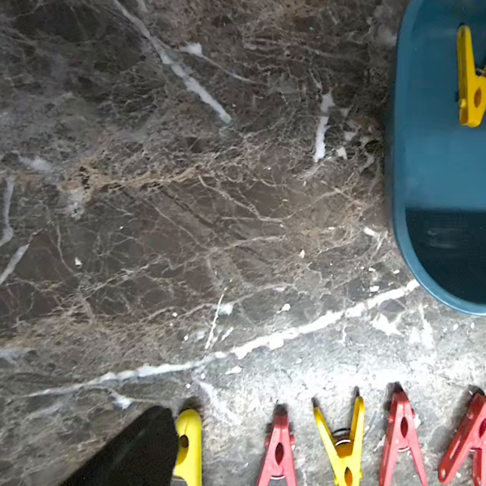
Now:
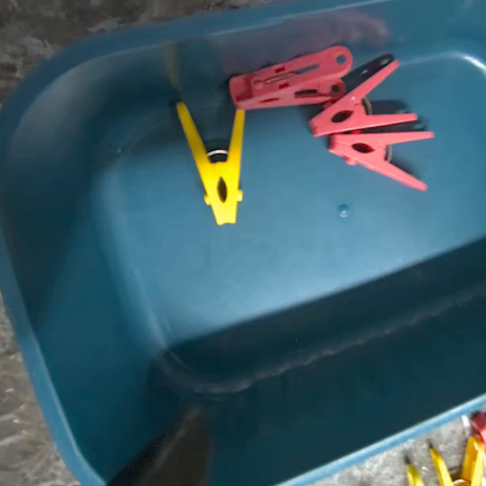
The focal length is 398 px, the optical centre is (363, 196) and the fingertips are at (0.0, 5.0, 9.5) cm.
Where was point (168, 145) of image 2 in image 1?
[443, 55]
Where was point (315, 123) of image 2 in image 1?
out of view
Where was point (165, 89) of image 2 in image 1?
[462, 12]
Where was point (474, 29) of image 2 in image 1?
out of view
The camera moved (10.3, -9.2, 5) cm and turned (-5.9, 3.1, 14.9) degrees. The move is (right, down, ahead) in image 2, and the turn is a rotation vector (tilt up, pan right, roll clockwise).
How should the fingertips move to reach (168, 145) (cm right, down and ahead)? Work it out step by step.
Match in image 1: (443, 55)
Lens distortion: small
Corrected for the turn = (443, 55) rotated by (5.9, -3.1, -14.9) degrees = (378, -5)
Parallax in x = 378 - 168 = 210 px
Pixels from centre = 378 - 363 = 15 px
Depth = (focal length * move right - pixels from centre * move ahead) / parallax = (398 * 10.3 - 15 * 5) / 210 = (4099.4 - 75) / 210 = 4024.4 / 210 = 19.2 cm
Right of the camera ≈ -9.4 cm
Down from the camera ≈ -2.3 cm
From the fingertips = (right, down, depth) - fingertips = (-9.4, -2.3, 19.2) - (0.0, 5.0, 9.5) = (-9.4, -7.3, 9.7) cm
Between the fingers? no
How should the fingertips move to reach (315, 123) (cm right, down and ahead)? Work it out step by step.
Match in image 1: out of view, so can't triangulate
Depth ≈ 19.7 cm
Right of the camera ≈ -2.4 cm
Down from the camera ≈ -3.3 cm
From the fingertips = (right, down, depth) - fingertips = (-2.4, -3.3, 19.7) - (0.0, 5.0, 9.5) = (-2.4, -8.3, 10.2) cm
Between the fingers? no
